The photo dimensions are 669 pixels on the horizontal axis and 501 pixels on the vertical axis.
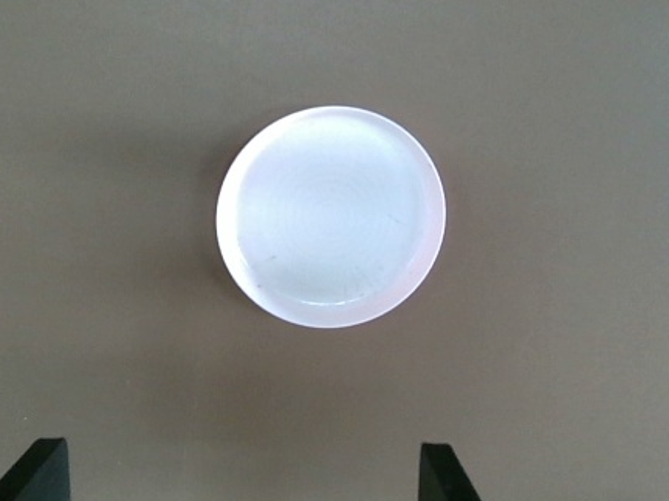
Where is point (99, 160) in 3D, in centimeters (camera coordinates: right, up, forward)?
(-18.6, 7.2, 46.0)

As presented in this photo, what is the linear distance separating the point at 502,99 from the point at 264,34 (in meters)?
0.20

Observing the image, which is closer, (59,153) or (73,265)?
(59,153)

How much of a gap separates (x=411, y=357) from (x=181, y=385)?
207 mm

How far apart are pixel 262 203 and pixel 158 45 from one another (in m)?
0.14

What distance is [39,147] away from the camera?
17.78 inches

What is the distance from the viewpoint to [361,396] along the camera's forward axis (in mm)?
555

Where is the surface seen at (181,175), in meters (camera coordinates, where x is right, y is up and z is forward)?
(-0.123, 0.060, 0.472)

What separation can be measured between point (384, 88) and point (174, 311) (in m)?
0.26

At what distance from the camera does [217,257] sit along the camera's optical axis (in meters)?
0.50

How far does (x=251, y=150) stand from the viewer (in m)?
0.46

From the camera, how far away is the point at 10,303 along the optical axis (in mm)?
488

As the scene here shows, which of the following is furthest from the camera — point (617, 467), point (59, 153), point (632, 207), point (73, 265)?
point (617, 467)

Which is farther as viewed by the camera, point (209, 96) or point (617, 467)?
point (617, 467)

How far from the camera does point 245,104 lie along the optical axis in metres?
0.46

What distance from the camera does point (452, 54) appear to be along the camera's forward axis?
0.47 m

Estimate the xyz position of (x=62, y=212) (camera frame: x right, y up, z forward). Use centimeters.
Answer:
(-22.1, 3.1, 47.0)

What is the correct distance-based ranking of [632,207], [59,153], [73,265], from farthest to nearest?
[632,207], [73,265], [59,153]

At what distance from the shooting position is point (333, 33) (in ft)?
1.49

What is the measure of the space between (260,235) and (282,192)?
4.0 centimetres

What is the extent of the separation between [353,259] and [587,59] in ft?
0.80

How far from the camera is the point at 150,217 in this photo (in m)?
0.48

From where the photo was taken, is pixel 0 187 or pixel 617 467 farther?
pixel 617 467
